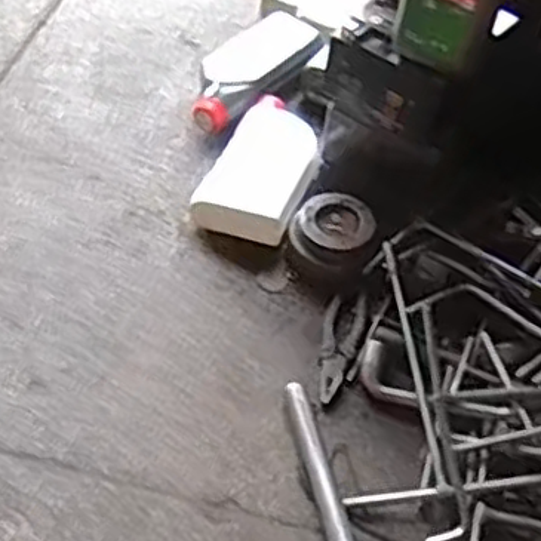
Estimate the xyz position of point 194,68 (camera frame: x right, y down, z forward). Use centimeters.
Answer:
(-11.0, -29.3, 127.6)

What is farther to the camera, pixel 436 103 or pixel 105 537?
pixel 436 103

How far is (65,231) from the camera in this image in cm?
106.2

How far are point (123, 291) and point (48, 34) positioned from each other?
507 millimetres

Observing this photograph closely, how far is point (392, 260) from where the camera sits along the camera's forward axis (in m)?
1.018

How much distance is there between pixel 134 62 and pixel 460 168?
522mm

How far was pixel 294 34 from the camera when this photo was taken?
124.6 cm

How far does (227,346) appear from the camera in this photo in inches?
38.61

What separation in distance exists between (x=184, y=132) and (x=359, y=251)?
1.065 ft

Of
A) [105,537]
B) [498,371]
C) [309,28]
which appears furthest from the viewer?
[309,28]

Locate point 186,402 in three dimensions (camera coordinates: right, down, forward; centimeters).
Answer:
(-8.9, 13.8, 93.4)

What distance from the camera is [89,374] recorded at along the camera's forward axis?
37.09 inches

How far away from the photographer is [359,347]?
0.973 metres

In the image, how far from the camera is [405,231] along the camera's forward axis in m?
1.040

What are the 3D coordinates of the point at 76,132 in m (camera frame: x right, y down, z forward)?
(-0.261, -0.185, 1.179)

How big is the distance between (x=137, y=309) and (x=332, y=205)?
26.0 centimetres

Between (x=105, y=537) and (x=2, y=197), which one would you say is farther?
(x=2, y=197)

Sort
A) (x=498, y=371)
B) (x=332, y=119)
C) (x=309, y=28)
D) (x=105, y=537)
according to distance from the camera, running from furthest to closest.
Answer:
1. (x=309, y=28)
2. (x=332, y=119)
3. (x=498, y=371)
4. (x=105, y=537)

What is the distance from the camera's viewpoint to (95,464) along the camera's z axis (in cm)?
87.8

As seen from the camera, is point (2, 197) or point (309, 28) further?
point (309, 28)

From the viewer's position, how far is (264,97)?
1175 millimetres

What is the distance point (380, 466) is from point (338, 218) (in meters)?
0.293

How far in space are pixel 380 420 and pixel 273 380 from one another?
0.120 meters
